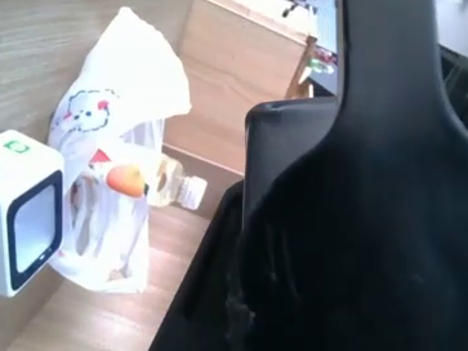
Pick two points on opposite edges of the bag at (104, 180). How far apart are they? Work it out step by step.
Physical size ≈ 35.9 cm
Edges: (79, 284), (143, 21)
Size in pixels = √((143 - 79)² + (284 - 21)²) = 271 px
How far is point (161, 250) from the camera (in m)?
0.824
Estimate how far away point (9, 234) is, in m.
0.330
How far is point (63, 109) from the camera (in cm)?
44.9
